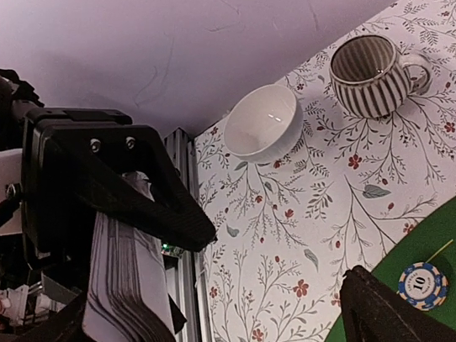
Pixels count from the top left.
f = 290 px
(1) Determine the left-right offset of the chip @ (423,286) from the fingertips. (Unit: centimetres) Format: JSON Count right as positive.
Solution: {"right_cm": 16.6}
(2) Does the hand have to go higher or lower in its camera image to point at the chip @ (423,286)? Format: JSON
Solution: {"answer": "down"}
(3) Give the along-axis distance from the fingertip plane to the chip @ (423,286). (Unit: centimetres) Format: JSON
Solution: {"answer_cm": 5.3}
